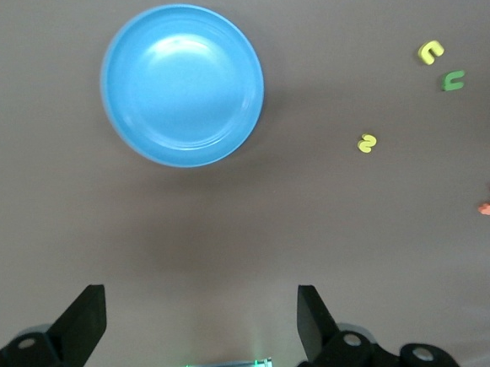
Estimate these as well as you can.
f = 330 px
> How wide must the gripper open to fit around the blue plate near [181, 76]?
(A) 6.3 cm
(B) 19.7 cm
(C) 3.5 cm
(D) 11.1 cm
B
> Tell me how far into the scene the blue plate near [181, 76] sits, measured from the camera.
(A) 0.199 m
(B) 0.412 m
B
